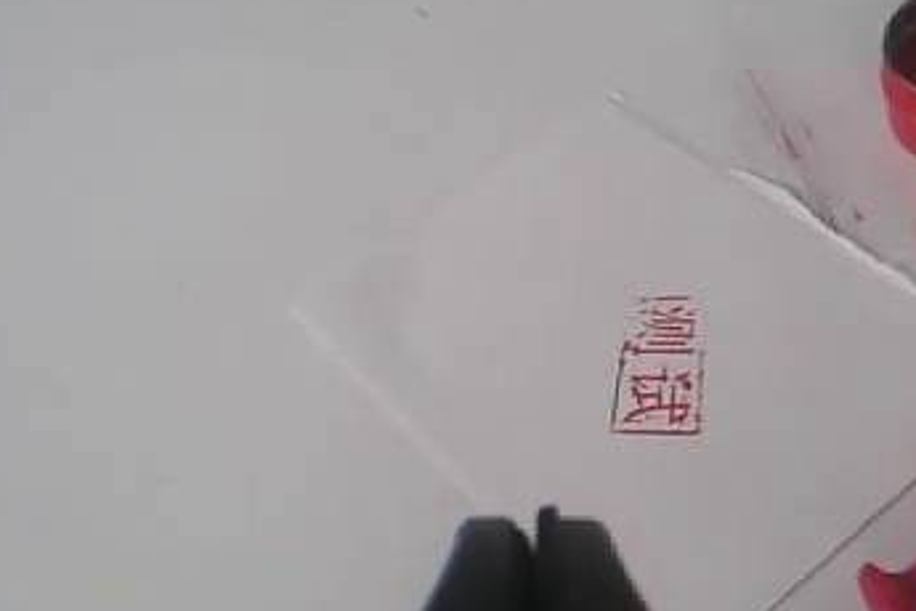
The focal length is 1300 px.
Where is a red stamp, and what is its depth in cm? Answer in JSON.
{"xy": [662, 362], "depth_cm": 28.9}
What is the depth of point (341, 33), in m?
0.407
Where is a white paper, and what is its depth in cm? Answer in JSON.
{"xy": [609, 336], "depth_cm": 29.7}
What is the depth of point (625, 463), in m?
0.272
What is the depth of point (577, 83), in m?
0.366
